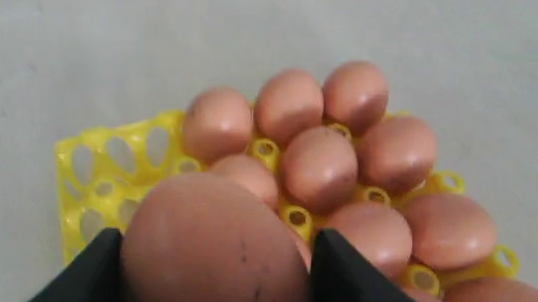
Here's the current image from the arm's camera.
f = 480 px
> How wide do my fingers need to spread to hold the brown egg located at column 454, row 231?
4.3 centimeters
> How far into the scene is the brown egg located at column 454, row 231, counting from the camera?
24.1 centimeters
